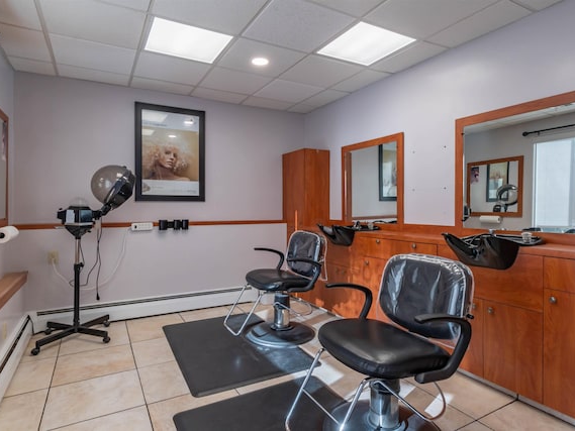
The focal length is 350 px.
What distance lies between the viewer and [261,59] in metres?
3.10

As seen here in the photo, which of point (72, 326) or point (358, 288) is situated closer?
point (358, 288)

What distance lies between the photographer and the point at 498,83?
8.43ft

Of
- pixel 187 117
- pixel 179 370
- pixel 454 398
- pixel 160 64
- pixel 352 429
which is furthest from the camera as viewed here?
pixel 187 117

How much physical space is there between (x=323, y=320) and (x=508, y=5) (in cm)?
311

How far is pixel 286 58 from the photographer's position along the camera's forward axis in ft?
10.1

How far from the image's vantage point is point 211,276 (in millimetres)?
4335

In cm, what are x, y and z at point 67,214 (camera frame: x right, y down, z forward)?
(-199, -1, 318)

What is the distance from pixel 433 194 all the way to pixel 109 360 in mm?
3078

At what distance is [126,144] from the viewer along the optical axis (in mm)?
3863

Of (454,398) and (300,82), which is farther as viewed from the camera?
(300,82)

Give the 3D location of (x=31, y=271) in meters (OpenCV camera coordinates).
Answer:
(-2.51, 0.55, 3.46)

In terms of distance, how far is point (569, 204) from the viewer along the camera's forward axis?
2198mm

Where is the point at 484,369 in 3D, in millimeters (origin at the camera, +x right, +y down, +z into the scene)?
(1360, 1066, 2359)

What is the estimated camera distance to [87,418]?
2092mm

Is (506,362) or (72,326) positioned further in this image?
(72,326)

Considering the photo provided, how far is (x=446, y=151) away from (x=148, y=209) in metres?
3.17

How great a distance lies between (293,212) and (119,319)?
237cm

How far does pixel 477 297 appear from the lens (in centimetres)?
239

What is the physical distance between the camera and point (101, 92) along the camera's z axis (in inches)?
147

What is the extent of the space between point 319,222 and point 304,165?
758 millimetres

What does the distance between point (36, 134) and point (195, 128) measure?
1.57m

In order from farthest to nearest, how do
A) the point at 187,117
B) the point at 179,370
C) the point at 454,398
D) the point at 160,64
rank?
the point at 187,117, the point at 160,64, the point at 179,370, the point at 454,398
